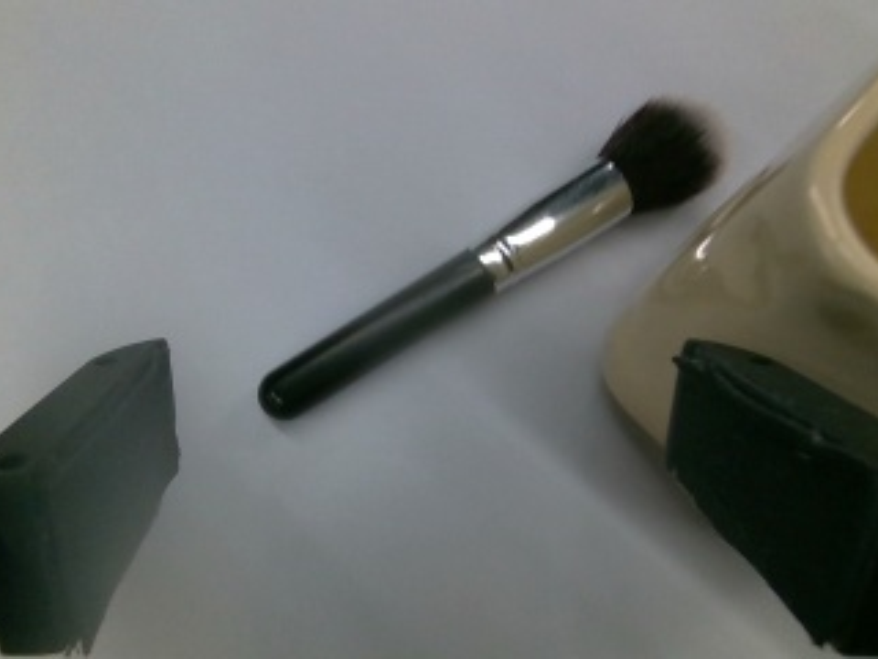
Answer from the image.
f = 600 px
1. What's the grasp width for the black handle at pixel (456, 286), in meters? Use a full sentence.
A grasp on the black handle at pixel (456, 286) requires a jaw opening of about 0.014 m.
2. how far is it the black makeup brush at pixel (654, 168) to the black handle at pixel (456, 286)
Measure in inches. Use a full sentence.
Going straight from the black makeup brush at pixel (654, 168) to the black handle at pixel (456, 286) covers 2.8 in.
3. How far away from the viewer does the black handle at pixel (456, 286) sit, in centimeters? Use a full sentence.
Seen from the camera, the black handle at pixel (456, 286) lies at a depth of 18.1 cm.
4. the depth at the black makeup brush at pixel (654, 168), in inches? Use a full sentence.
The camera sees the black makeup brush at pixel (654, 168) at a depth of 7.1 in.
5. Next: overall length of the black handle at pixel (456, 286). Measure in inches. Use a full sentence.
Measured end to end, the black handle at pixel (456, 286) is approximately 3.0 in.
